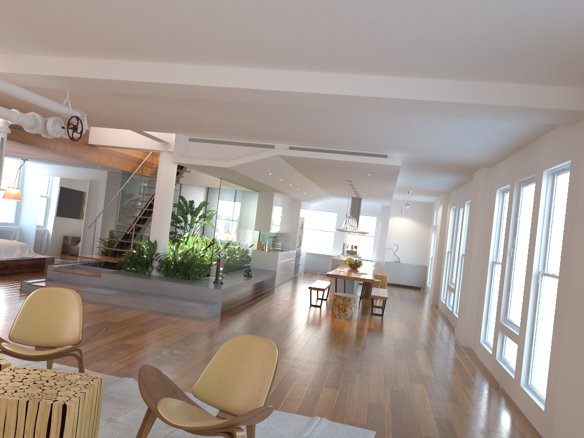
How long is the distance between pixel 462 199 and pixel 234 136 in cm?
508

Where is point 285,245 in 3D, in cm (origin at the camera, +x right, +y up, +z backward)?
(-19, -78, -1484)

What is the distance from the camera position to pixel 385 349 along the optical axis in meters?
6.78

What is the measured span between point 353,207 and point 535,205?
9.38m

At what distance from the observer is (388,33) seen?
3.22 meters

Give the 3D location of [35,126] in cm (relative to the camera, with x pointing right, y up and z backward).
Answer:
(-261, 94, -514)

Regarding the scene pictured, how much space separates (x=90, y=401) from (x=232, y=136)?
5083mm

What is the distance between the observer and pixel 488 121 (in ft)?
15.7

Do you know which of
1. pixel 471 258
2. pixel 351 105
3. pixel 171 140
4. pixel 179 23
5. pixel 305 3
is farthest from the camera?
pixel 171 140

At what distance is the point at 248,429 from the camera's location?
11.3 ft

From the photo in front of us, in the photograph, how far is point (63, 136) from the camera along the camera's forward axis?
5.52 metres

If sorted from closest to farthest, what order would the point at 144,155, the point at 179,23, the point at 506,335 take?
1. the point at 179,23
2. the point at 506,335
3. the point at 144,155

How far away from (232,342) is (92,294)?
5102 millimetres

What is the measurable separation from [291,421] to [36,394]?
200cm

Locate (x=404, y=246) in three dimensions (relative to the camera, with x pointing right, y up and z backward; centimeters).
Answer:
(360, -87, -1624)

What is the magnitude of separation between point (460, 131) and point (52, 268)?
691 centimetres

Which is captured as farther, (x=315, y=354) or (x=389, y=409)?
(x=315, y=354)

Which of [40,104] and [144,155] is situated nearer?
[40,104]

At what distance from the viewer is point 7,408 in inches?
97.0

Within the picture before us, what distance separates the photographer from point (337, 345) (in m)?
6.73

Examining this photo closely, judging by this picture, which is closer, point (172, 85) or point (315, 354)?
point (172, 85)

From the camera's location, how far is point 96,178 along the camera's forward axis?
1271cm

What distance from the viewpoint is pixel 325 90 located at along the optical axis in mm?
4167
